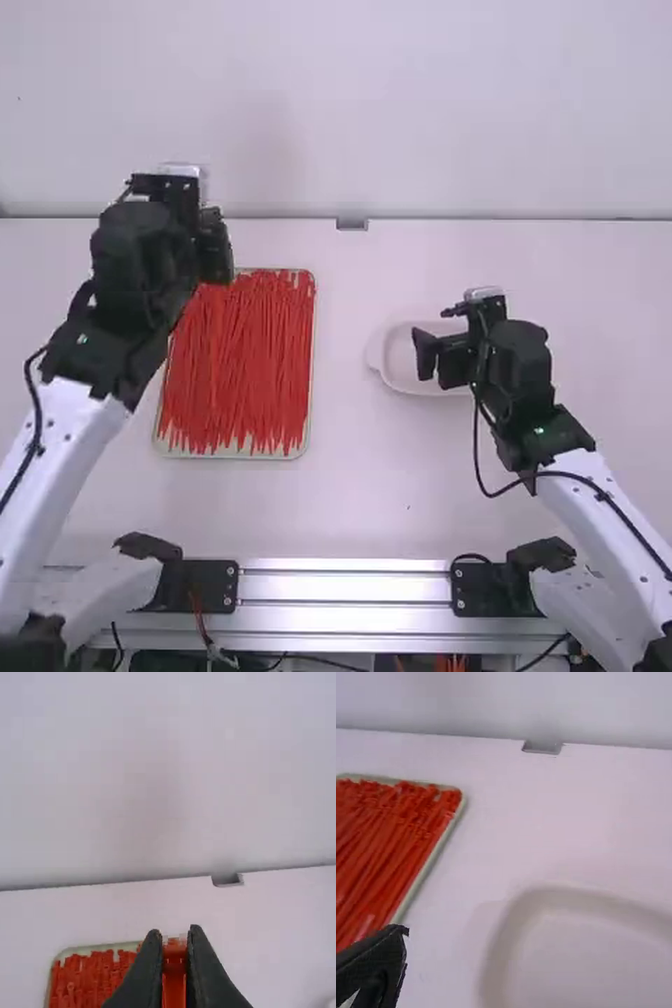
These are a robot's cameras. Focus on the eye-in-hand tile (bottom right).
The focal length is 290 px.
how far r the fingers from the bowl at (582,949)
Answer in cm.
about 20.5 cm
